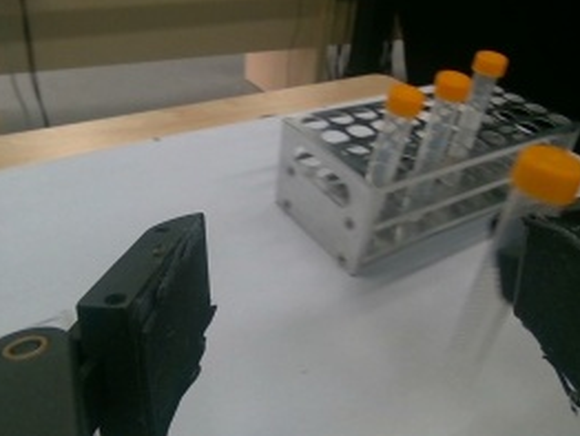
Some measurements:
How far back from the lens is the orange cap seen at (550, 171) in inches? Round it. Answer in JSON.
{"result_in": 6}
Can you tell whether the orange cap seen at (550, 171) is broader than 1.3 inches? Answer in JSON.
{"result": false}
